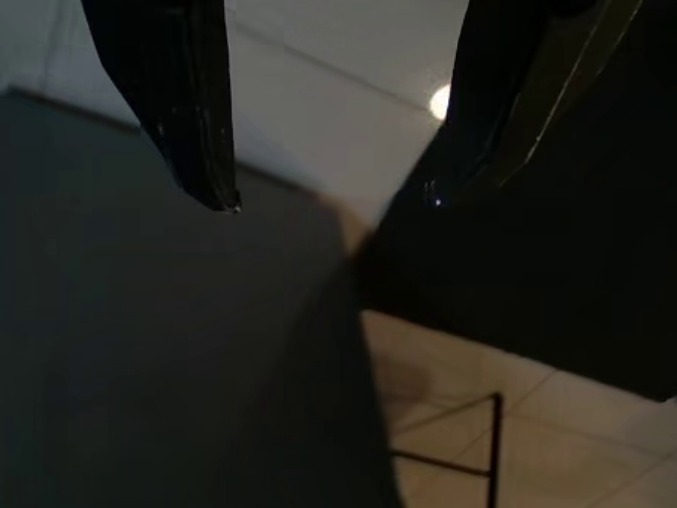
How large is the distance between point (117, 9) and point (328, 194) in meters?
0.769

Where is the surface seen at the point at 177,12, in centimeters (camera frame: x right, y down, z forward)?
(-1.9, -2.8, 6.9)

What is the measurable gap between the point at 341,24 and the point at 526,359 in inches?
29.32

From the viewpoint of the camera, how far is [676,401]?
1.352 metres

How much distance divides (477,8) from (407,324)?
0.958 metres

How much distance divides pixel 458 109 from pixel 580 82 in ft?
0.070

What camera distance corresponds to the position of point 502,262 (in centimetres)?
95.9

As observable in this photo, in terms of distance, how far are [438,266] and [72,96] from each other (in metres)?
0.578

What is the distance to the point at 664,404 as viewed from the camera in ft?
4.446

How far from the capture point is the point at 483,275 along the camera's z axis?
97.3 centimetres

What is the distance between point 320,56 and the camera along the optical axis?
708mm

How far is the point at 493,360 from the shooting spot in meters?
1.142

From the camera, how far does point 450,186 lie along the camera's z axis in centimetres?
10.2

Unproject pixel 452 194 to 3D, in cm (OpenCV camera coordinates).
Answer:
(1.9, -1.0, 10.2)

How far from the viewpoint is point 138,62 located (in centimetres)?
7.3

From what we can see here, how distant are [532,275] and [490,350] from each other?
19.3 centimetres

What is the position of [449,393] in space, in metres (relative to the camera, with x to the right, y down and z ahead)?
(0.219, 0.279, 1.192)

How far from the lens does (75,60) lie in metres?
0.670

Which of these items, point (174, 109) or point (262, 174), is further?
point (262, 174)

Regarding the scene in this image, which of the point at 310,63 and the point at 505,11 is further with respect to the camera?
the point at 310,63
